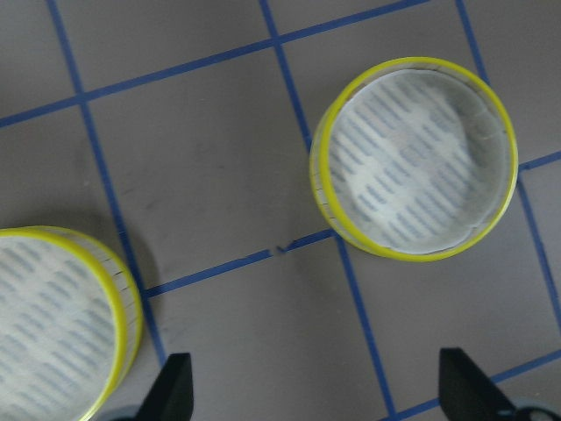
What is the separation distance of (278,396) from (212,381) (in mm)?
80

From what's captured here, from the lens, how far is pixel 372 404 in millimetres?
487

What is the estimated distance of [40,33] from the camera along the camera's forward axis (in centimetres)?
46.5

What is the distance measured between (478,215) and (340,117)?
0.640 feet

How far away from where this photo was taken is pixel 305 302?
1.588ft

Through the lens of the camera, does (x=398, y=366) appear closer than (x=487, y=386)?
No

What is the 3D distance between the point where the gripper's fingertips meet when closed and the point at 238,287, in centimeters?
32.6

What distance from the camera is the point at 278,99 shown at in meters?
0.487

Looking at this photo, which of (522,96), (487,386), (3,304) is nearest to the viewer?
(487,386)

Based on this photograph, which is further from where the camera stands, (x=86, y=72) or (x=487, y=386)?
(x=86, y=72)

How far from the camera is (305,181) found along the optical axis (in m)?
0.490

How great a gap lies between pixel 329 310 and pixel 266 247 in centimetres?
10.7

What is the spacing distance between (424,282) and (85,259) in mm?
386

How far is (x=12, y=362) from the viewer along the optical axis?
426 millimetres

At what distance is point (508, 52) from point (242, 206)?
1.277ft

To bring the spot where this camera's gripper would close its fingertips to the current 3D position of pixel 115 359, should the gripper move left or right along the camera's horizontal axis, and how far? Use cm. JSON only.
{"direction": "left", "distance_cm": 18.0}

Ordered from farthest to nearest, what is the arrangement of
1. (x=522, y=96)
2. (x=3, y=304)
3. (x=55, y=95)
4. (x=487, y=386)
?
(x=522, y=96) > (x=55, y=95) > (x=3, y=304) > (x=487, y=386)

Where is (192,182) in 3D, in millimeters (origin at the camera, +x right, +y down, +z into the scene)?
(-110, -29, 475)

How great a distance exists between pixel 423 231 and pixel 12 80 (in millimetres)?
507

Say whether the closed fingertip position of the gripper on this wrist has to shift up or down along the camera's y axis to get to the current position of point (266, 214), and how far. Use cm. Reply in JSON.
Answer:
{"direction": "up", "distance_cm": 5.2}

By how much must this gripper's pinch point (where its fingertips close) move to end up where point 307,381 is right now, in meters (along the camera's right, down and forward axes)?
(0.015, 0.147, 0.322)

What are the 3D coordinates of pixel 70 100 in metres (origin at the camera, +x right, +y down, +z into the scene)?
(-0.248, -0.124, 0.466)

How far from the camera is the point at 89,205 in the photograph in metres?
0.466

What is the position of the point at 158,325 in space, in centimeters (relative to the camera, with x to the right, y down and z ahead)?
(-14.7, 13.6, 46.7)

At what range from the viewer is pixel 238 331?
47.6 cm

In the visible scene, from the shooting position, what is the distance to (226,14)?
1.580 ft
